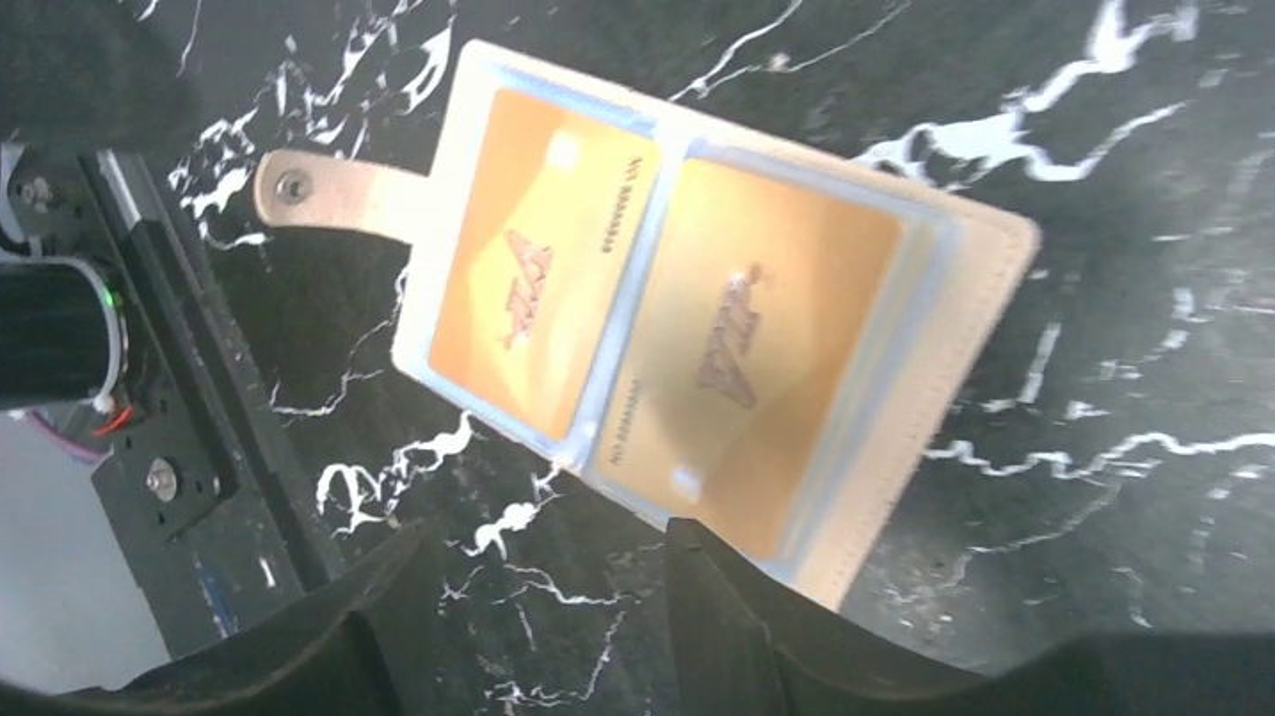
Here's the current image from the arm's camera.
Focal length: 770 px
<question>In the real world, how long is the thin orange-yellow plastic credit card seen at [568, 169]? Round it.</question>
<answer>around 0.08 metres</answer>
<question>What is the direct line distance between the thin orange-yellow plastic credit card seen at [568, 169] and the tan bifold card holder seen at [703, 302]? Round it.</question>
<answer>around 0.05 metres</answer>
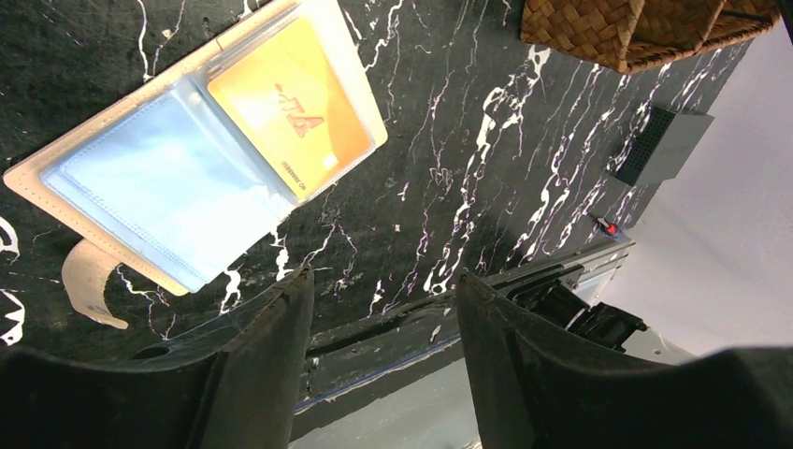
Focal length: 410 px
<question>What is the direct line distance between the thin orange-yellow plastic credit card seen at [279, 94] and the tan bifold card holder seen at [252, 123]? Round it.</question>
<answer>around 0.02 metres</answer>
